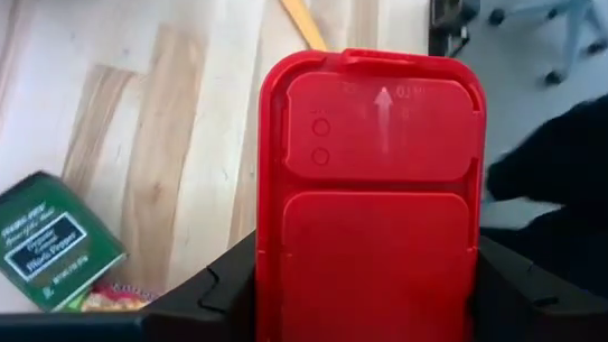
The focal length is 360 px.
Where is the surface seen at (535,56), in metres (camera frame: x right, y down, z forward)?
(1.064, -0.525, 1.602)

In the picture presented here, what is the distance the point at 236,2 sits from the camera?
0.35m

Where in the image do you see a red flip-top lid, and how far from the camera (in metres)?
(370, 201), 0.072 metres

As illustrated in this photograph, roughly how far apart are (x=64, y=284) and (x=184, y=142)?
132mm

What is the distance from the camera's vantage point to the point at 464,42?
0.38 metres

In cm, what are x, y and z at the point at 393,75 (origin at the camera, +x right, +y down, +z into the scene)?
(1.8, -1.9, 7.2)

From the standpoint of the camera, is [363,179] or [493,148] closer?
[363,179]

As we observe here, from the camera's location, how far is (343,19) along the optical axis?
37.7 centimetres

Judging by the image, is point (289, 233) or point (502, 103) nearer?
point (289, 233)

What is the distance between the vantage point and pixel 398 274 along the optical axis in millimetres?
73

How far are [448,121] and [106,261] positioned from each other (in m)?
0.26

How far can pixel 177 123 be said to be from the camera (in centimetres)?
31.4

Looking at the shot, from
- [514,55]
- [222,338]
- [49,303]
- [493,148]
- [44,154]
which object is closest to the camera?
[222,338]

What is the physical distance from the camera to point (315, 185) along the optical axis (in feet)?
0.24

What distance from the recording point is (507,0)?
62.89 inches

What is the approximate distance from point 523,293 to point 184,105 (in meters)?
0.30

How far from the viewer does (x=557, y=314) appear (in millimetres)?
54

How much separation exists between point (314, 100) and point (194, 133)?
264 millimetres
